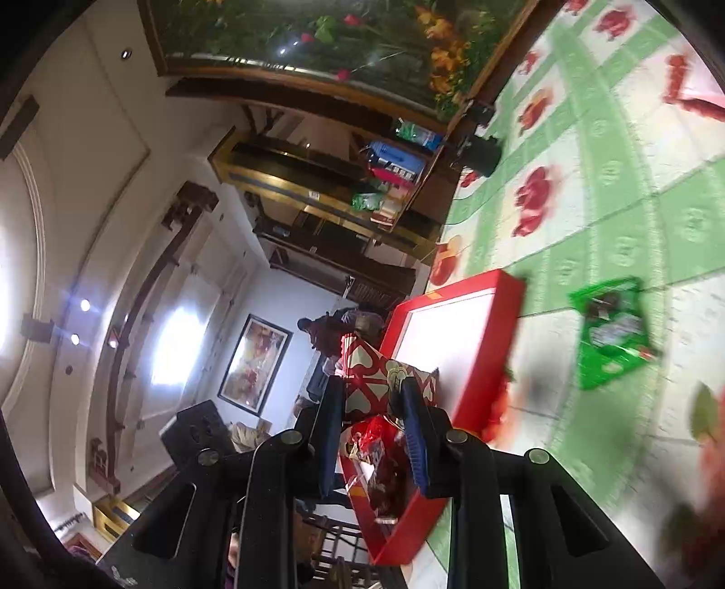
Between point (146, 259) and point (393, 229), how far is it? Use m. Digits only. 2.31
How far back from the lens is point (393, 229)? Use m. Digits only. 2.23
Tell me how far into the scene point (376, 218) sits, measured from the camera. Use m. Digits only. 2.10
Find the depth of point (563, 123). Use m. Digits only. 0.18
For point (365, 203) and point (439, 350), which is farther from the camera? point (365, 203)
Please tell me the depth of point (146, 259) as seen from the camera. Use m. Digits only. 1.95
